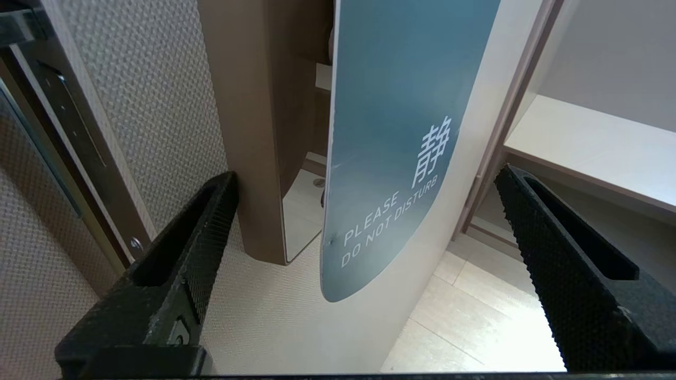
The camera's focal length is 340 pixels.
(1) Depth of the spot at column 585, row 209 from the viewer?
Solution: about 122.2 centimeters
